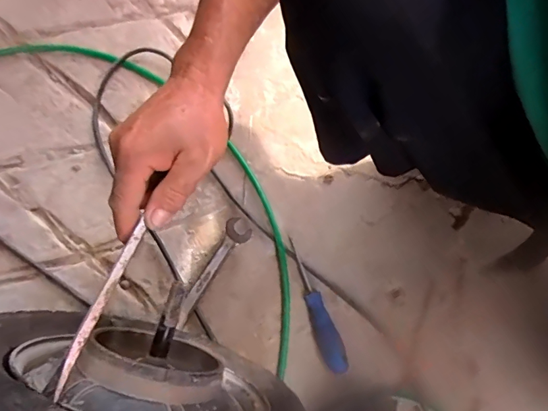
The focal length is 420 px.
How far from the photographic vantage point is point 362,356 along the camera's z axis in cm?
53.9

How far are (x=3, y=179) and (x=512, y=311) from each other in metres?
0.720

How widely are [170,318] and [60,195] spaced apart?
291 mm

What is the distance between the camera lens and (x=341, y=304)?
55.2cm

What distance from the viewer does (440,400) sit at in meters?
0.537

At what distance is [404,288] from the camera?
1.858 ft

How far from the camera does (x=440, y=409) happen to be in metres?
0.533

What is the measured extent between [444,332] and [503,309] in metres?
0.099

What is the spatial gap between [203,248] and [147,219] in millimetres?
257

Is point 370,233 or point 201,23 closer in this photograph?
point 201,23

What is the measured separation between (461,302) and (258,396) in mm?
328

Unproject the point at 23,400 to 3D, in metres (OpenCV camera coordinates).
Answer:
(-0.142, 0.111, 0.242)

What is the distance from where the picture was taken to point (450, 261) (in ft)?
1.909

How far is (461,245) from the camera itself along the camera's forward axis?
586 mm

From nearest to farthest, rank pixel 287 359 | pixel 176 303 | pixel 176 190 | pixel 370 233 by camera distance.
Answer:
pixel 176 190, pixel 176 303, pixel 287 359, pixel 370 233

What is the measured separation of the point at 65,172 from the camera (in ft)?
1.911

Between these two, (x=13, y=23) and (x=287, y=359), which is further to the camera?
(x=13, y=23)

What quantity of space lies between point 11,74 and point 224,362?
0.499 m

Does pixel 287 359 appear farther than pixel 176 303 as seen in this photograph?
Yes

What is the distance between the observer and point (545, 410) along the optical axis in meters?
0.564

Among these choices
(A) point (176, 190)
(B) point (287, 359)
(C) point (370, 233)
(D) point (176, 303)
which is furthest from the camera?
(C) point (370, 233)

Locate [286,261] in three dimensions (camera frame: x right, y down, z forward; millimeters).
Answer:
(18, 75, 564)

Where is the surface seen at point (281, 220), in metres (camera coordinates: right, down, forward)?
(0.011, 0.021, 0.581)
